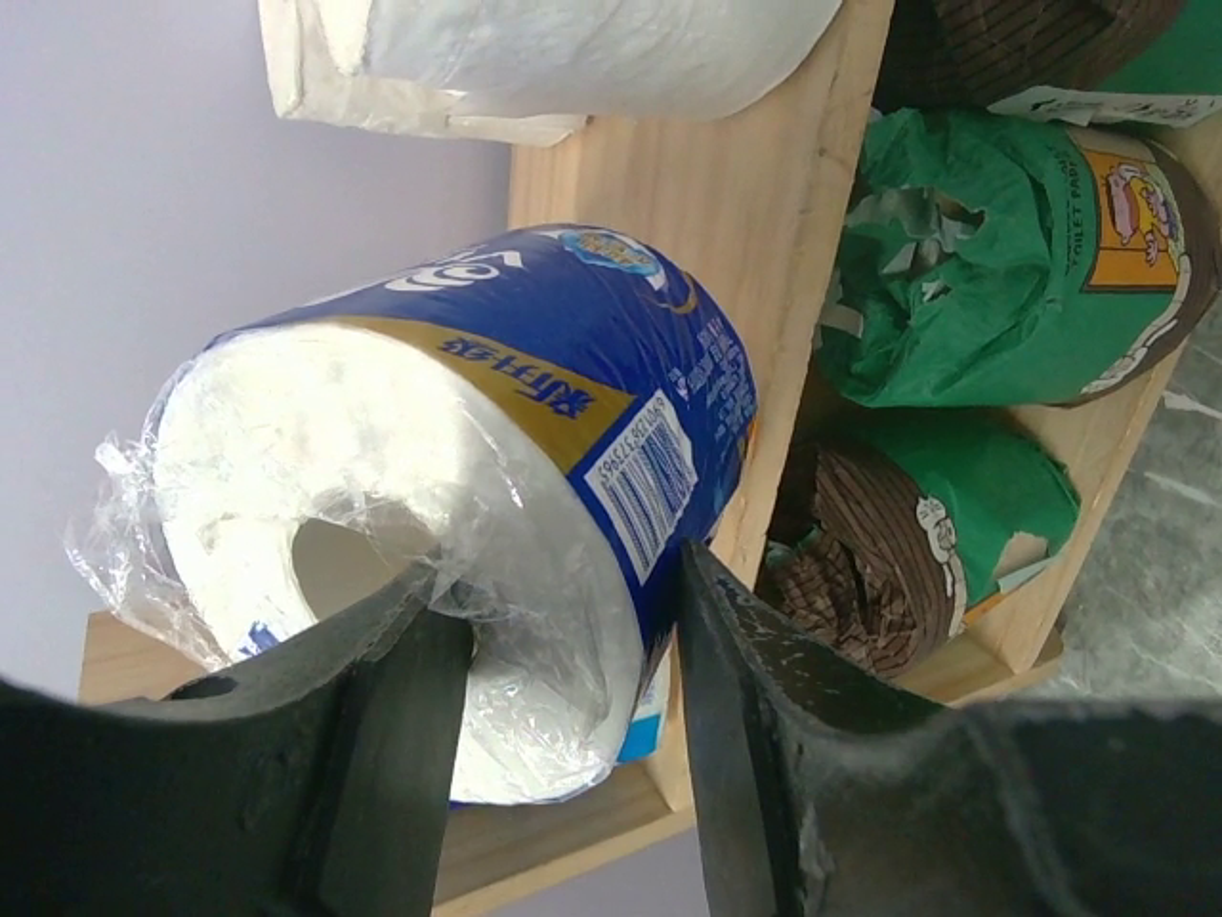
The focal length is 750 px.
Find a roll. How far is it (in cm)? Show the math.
Pixel: (524, 411)
Endpoints: (210, 346), (666, 583)
Apparent size = √((666 − 210)² + (583 − 346)²) = 514 px
Physical size ≈ 8.2 cm
Distance = focal length × physical size / apparent size = 750 × 8.2 / 514 = 12.0 cm
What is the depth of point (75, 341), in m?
0.31
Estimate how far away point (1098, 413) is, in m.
0.34
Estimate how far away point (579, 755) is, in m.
0.13
